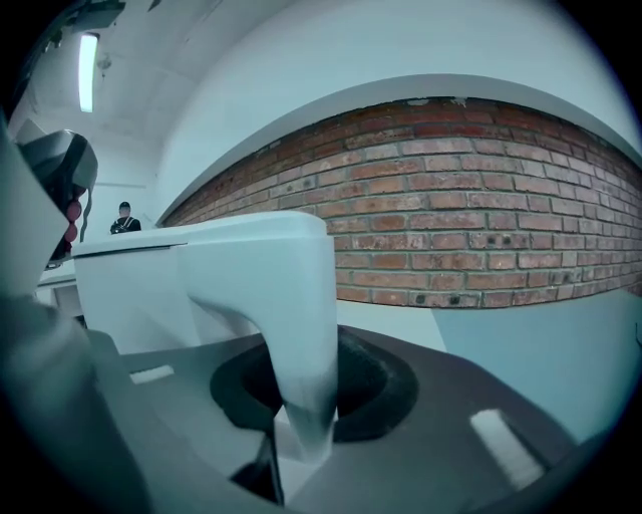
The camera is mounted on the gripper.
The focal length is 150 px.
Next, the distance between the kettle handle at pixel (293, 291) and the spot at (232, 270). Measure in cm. approximately 3.1 centimetres
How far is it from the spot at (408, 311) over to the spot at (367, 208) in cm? approximately 33.5 centimetres
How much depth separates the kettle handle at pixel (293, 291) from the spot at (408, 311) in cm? approximately 32.1 centimetres
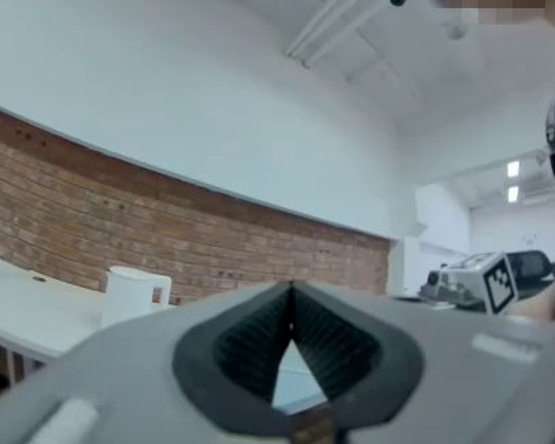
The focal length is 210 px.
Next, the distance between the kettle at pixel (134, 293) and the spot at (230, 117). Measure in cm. approximately 99.9 centimetres
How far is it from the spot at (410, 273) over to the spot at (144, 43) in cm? approximately 299.8 centimetres
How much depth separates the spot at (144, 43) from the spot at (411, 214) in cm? approximately 120.4 centimetres
